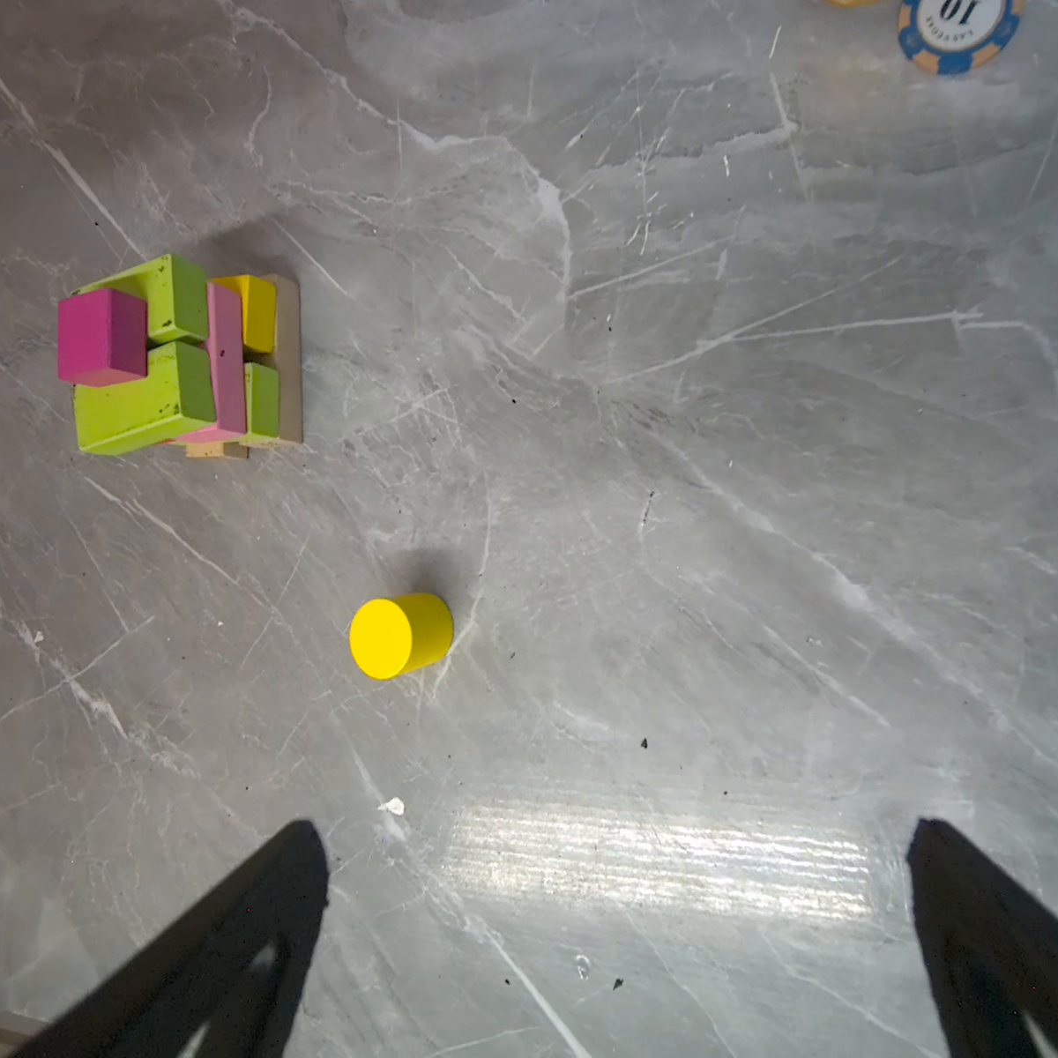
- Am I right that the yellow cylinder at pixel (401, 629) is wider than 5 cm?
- No.
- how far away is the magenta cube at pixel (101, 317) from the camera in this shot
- From the lens, the magenta cube at pixel (101, 317) is about 22.9 cm away.
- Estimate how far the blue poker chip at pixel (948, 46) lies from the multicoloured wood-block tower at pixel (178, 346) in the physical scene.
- distance from the multicoloured wood-block tower at pixel (178, 346) to the blue poker chip at pixel (948, 46) is roughly 31.0 cm
